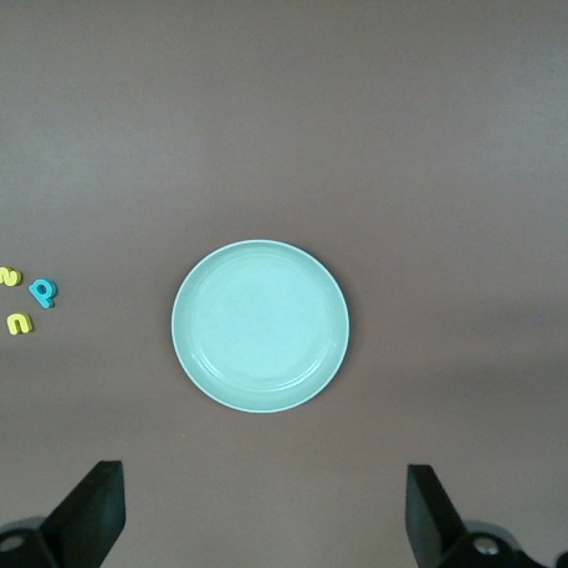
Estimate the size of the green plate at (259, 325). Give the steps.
Real span ≈ 20.0 cm
Edges: (170, 326), (349, 326)
Span in the image = 349 - 170 = 179 px
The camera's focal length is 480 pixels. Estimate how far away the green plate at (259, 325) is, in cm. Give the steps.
Depth = focal length · real span / span in the image = 480 · 20.0 / 179 = 53.6 cm
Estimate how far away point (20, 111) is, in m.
0.53
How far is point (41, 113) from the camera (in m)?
0.53
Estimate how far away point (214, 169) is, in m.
0.53
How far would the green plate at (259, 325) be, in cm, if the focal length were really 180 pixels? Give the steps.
Depth = focal length · real span / span in the image = 180 · 20.0 / 179 = 20.1 cm
